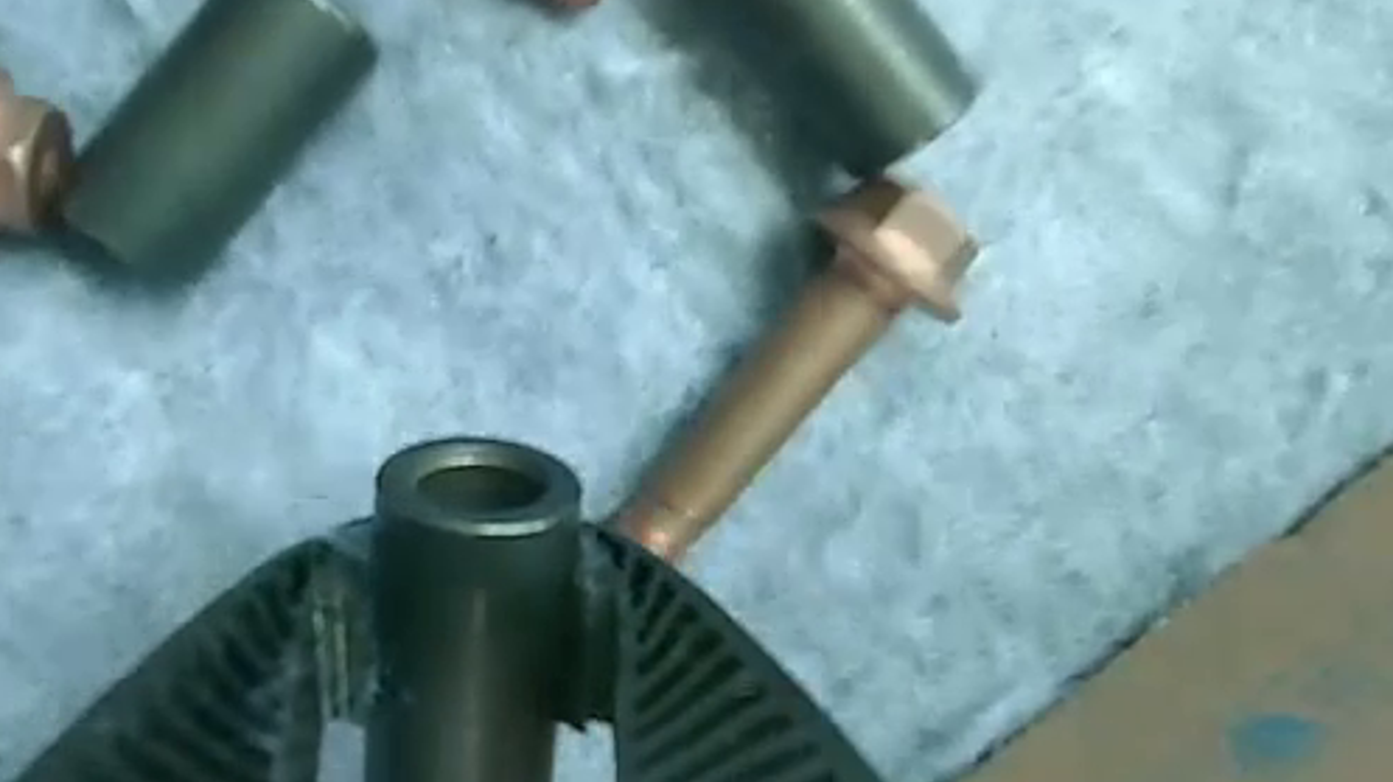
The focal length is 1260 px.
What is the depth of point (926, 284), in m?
0.136
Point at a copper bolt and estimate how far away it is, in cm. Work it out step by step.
Pixel: (903, 256)
Edges: (714, 522), (932, 199)
Apparent span = sqrt((932 - 714)**2 + (522 - 199)**2) = 390 px
Real span ~ 4.4 cm
Distance from the camera = focal length * real span / apparent span = 1260 * 4.4 / 390 = 14.2 cm
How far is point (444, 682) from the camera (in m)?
0.111
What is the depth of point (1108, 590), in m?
0.159
